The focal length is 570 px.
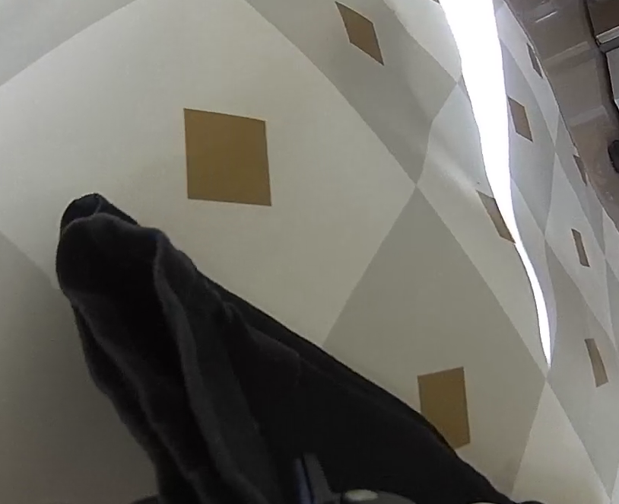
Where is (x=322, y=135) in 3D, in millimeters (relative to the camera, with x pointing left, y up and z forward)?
(-7, 59, 281)

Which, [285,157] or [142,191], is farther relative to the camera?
[285,157]

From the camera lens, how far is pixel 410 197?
0.314m

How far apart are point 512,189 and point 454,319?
0.221m

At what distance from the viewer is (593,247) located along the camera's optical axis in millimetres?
661

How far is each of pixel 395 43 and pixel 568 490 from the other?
1.176 feet

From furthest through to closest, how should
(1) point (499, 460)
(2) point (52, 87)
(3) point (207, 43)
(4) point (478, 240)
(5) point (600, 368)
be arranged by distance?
1. (5) point (600, 368)
2. (4) point (478, 240)
3. (1) point (499, 460)
4. (3) point (207, 43)
5. (2) point (52, 87)

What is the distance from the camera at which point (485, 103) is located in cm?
49.3

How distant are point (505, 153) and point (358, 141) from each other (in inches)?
9.70

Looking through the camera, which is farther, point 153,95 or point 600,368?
point 600,368

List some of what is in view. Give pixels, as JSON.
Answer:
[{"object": "black garment", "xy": [182, 363]}]

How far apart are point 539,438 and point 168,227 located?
0.286 m

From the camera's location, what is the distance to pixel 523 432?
0.334m

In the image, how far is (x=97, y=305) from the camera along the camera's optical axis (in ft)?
0.434

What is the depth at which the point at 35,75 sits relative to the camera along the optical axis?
0.193 metres

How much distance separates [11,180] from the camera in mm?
172

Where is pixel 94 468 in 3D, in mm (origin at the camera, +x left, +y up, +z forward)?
(66, -66, 157)

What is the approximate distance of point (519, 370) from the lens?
34.7 centimetres
